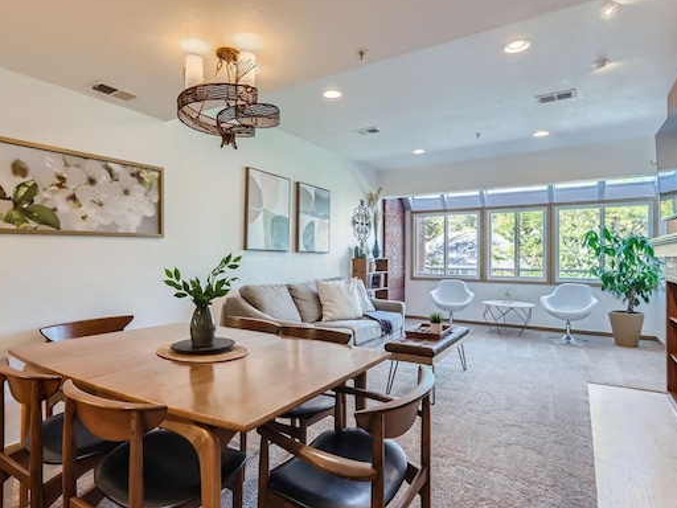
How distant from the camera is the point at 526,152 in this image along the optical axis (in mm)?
5689

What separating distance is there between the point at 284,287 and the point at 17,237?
2466 mm

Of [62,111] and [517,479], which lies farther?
[62,111]

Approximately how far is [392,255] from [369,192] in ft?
4.66

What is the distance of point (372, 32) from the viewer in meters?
1.99

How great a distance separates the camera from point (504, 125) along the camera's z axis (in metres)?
4.50

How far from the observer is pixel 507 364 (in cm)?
447

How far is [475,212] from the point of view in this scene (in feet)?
24.3

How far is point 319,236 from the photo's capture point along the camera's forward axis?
5222 millimetres

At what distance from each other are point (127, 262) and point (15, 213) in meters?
0.78

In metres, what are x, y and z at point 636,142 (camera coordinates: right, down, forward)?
(3.72, -1.39, 5.08)

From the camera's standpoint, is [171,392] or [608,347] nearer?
[171,392]

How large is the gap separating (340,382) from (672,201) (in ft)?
10.4

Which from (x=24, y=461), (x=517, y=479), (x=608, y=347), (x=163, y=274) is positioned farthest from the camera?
(x=608, y=347)

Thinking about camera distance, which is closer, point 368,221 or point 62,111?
point 62,111

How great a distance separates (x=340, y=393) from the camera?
181cm

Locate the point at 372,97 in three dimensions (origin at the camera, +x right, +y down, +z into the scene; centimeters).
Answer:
(30, -144, 366)

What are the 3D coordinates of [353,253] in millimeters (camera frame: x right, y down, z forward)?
(224, -5, 6046)

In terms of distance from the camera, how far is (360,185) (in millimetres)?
6321

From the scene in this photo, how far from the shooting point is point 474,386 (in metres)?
3.68

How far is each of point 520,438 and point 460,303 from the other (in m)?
3.89

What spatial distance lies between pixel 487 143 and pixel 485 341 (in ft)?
8.94

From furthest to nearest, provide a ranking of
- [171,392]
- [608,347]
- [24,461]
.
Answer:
[608,347] → [24,461] → [171,392]
